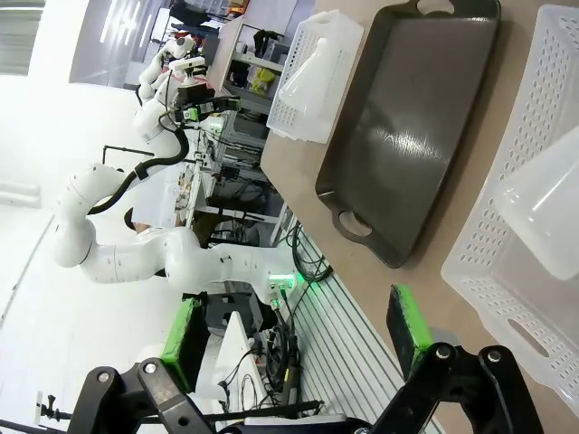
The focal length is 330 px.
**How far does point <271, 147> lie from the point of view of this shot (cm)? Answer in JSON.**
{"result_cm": 96.5}

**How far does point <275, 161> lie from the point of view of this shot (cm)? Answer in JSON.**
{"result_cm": 91.9}

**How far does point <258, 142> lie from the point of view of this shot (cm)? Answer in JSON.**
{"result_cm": 258.1}

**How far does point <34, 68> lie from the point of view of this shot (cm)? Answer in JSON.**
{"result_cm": 281.5}

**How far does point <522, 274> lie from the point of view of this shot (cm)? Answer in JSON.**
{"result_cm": 27.1}

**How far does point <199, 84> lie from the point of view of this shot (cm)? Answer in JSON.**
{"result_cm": 67.4}

